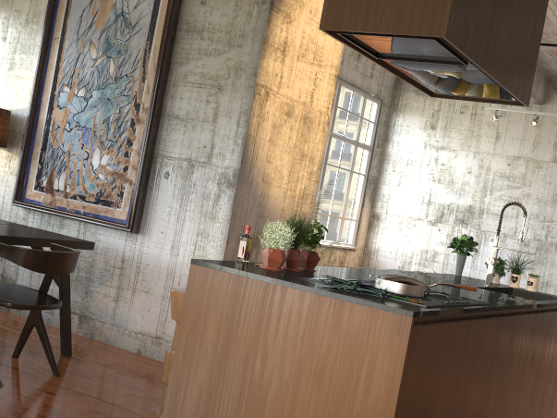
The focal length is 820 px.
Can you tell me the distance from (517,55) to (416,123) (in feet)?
45.4

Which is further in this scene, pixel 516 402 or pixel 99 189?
pixel 99 189

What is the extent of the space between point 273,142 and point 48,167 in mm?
2408

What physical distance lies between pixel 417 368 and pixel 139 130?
4.76 meters

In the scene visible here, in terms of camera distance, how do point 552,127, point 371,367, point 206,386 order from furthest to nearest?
point 552,127
point 206,386
point 371,367

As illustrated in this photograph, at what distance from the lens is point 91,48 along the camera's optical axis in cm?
825

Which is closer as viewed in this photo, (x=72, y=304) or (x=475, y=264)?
(x=72, y=304)

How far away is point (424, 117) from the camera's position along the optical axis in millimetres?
18347

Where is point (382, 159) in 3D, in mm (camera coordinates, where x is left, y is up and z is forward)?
(-2400, 1135, 18766)

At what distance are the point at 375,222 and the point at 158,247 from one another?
37.8 feet

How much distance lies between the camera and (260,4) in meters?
7.35

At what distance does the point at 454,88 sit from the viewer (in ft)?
16.6

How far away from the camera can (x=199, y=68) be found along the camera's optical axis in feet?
25.0

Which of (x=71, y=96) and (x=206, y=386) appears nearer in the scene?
(x=206, y=386)

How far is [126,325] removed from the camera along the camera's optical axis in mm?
7806

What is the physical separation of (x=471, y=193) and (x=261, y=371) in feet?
47.1

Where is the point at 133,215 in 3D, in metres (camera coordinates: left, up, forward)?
(1.36, -0.07, 7.71)

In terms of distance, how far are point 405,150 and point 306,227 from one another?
14.1 metres

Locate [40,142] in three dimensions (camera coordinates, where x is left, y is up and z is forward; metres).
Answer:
(2.45, 0.68, 8.50)

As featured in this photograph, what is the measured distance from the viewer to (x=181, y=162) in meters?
7.64

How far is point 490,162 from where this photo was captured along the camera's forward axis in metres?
17.5

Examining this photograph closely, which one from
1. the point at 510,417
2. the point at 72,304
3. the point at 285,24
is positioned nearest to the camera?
the point at 510,417

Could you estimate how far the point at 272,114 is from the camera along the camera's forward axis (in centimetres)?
763
